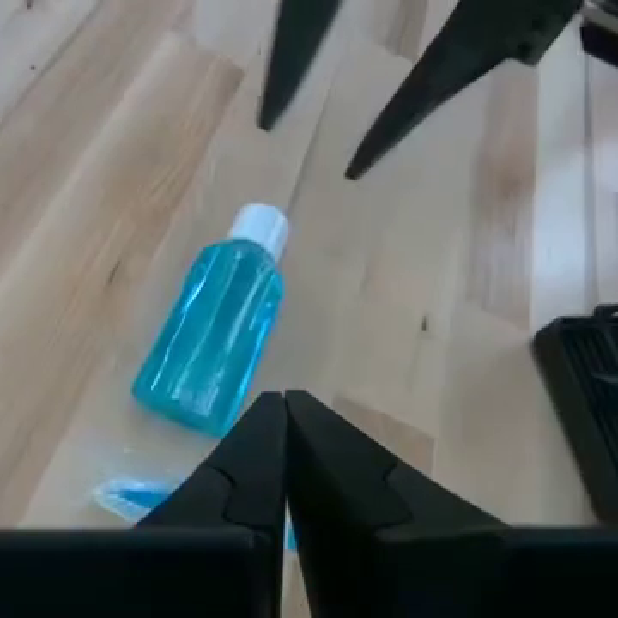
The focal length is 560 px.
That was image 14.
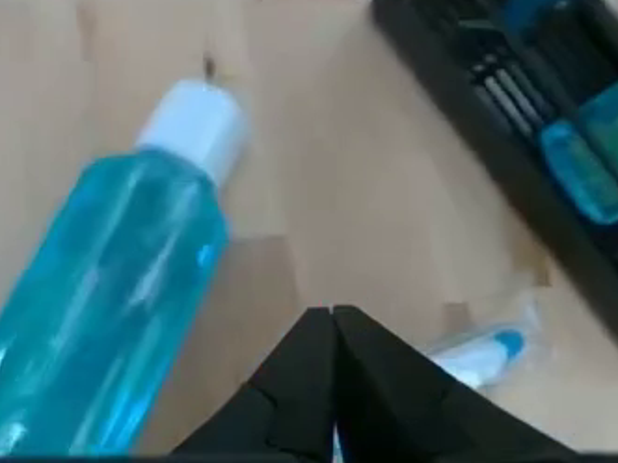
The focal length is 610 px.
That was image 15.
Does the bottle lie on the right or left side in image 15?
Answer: left
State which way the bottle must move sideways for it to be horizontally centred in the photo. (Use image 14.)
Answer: right
